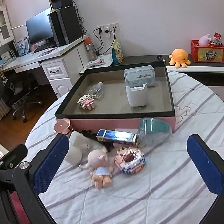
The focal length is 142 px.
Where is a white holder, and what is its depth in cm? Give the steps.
Position in the image: (137, 95)
Opposite edges: (127, 96), (147, 94)
Size in pixels = sqrt((147 - 127)**2 + (96 - 94)**2) = 20 px
True size ~ 5.1 cm
Depth = focal length * true size / size in pixels = 142 * 5.1 / 20 = 36.2 cm
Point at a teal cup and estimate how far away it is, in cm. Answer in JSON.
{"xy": [155, 128], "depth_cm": 25.6}
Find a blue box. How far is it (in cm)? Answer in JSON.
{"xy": [117, 136], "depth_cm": 26.6}
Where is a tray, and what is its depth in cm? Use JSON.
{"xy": [114, 115], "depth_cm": 28.4}
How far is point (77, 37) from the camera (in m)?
1.34
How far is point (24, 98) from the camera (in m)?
1.77
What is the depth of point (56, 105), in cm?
44.9
